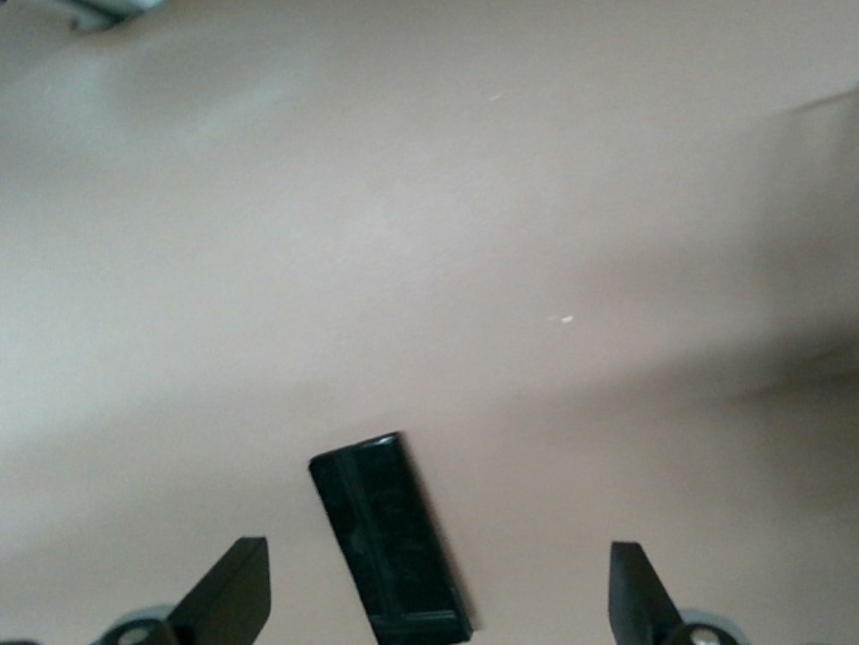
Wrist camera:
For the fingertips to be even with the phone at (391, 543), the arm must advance 9.2 in.
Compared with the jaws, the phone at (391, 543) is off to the left.
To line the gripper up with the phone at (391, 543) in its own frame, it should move 2.0 in to the left and 4.2 in down.
